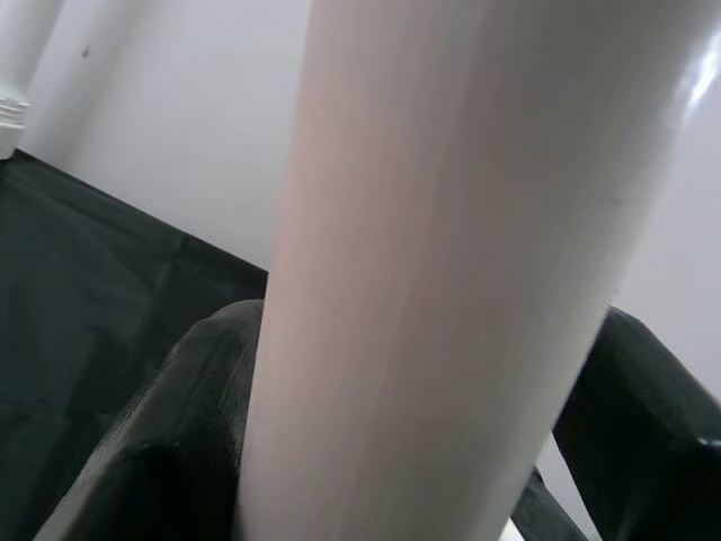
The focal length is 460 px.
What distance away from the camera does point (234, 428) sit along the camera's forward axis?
6.0 cm

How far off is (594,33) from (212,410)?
0.196ft

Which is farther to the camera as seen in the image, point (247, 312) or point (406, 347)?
point (247, 312)

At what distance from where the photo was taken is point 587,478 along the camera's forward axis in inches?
2.75

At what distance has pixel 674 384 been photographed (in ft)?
0.202

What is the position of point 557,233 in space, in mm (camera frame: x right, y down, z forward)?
(22, -3, 51)

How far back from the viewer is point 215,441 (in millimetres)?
57

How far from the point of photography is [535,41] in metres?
0.044

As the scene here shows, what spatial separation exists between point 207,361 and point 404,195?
0.117ft

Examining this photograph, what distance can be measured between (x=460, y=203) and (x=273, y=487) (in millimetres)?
43

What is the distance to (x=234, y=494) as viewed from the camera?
0.061 meters

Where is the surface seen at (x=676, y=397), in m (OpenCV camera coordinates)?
(0.041, 0.018, 0.060)

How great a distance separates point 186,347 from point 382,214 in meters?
0.037

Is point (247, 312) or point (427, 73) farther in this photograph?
point (247, 312)

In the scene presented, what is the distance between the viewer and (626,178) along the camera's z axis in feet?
0.175

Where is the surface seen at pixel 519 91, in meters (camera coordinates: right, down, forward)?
(0.016, -0.017, 0.045)

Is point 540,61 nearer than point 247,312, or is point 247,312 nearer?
point 540,61

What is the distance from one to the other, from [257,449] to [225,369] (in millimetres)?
12

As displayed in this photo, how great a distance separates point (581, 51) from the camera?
44 mm

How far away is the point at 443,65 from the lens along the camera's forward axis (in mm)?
46
